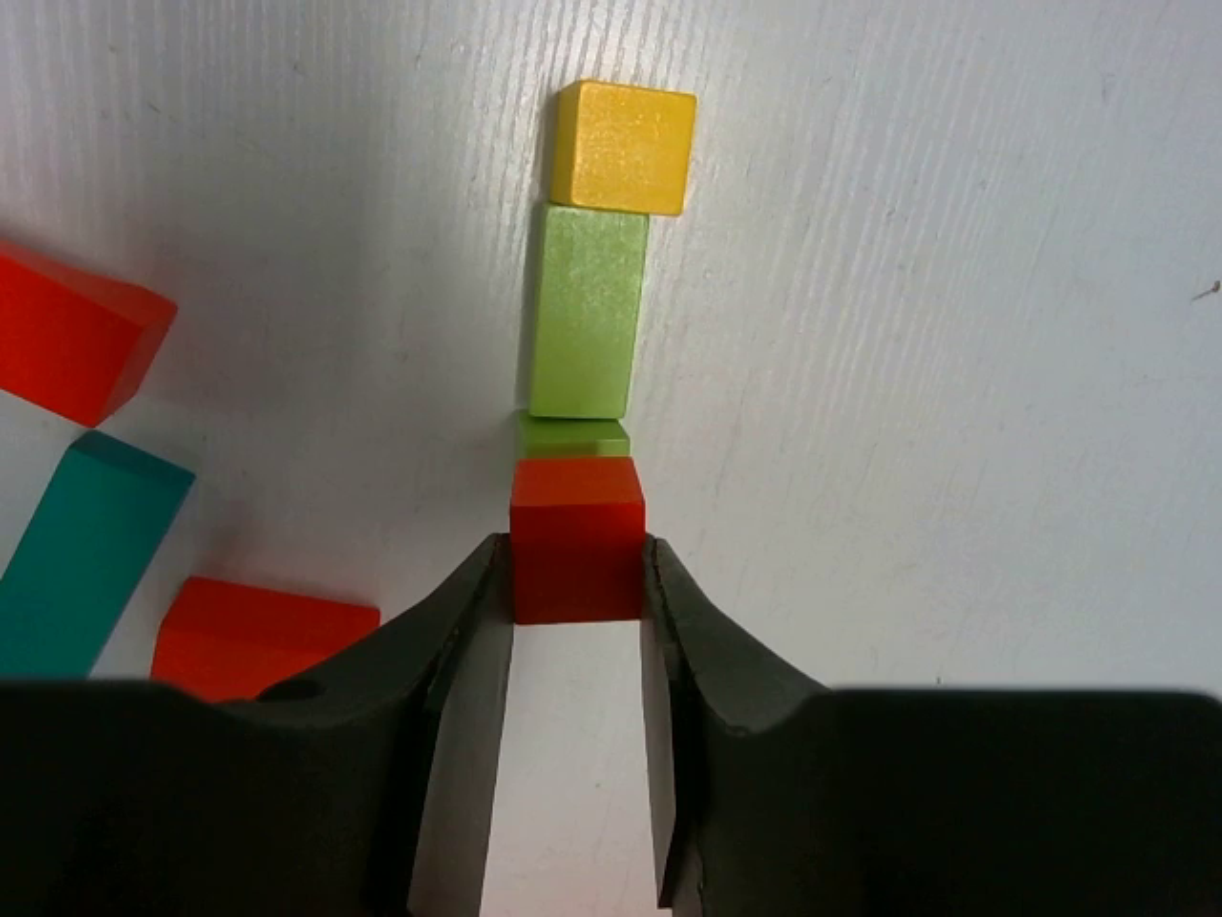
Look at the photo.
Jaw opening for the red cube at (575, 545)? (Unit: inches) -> about 1.0 in
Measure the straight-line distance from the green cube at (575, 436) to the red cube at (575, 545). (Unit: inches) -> about 1.7 in
